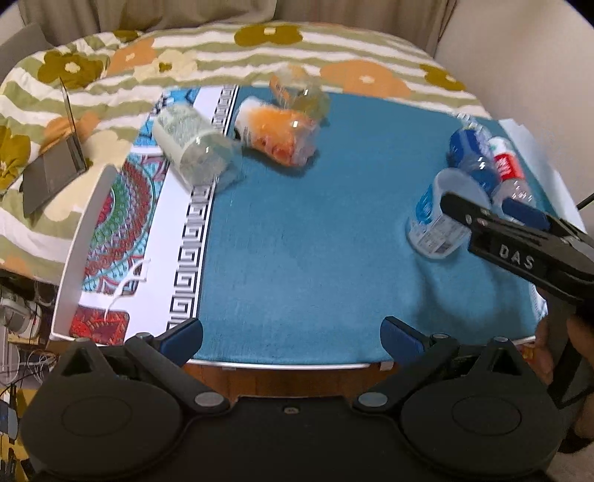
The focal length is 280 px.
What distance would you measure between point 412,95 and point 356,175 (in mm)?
662

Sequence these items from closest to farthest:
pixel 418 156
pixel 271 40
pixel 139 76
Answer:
pixel 418 156, pixel 139 76, pixel 271 40

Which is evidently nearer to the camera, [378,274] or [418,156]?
[378,274]

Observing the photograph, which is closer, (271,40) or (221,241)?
(221,241)

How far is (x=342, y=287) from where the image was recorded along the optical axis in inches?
9.82

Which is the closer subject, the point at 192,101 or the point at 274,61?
the point at 192,101

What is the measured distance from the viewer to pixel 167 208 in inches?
10.66

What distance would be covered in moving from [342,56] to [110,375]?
1.062m

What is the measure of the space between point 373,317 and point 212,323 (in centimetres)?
14.2

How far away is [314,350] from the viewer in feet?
0.729

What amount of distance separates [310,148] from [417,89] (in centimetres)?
75.0

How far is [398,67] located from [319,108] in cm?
79.9

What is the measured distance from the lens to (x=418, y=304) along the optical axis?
0.805 ft

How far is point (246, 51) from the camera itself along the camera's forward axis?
772mm

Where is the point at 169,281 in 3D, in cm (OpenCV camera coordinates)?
(-11.3, 2.2, 23.8)

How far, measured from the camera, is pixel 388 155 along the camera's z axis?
12.89 inches

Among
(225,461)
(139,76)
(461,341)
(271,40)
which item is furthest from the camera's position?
(271,40)

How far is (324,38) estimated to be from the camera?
825 mm

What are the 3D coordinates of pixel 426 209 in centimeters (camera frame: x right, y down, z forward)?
(12.3, -4.3, 23.1)

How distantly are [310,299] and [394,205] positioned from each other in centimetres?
14.6

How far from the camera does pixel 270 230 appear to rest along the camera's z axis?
26.9 cm

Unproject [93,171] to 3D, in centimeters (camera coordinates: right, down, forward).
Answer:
(-47.6, -20.6, 51.6)

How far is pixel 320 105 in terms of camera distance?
0.312 metres
